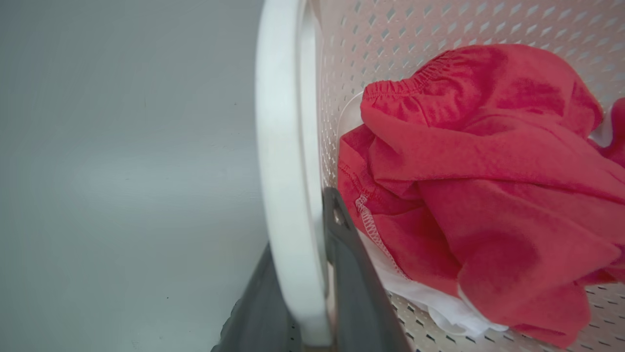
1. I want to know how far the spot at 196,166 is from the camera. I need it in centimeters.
31.0cm
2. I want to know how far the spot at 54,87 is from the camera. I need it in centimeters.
32.6cm
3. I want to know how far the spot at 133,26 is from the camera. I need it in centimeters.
33.4cm
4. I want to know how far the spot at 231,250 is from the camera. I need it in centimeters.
29.6cm
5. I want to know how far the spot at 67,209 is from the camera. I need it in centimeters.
31.8cm
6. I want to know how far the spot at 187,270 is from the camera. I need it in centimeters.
29.5cm
